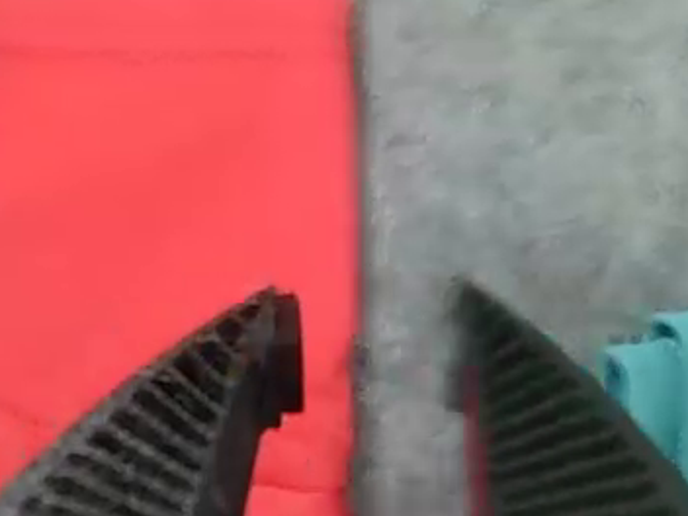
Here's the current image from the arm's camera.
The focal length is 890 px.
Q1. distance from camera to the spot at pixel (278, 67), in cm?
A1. 17.5 cm

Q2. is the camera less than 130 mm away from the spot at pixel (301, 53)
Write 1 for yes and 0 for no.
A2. 0

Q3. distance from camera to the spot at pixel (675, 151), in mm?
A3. 180 mm

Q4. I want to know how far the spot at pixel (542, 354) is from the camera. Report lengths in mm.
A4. 114 mm

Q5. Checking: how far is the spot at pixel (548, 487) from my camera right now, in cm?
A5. 9.4 cm

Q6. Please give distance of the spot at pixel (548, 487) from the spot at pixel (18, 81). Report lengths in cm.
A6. 12.5 cm

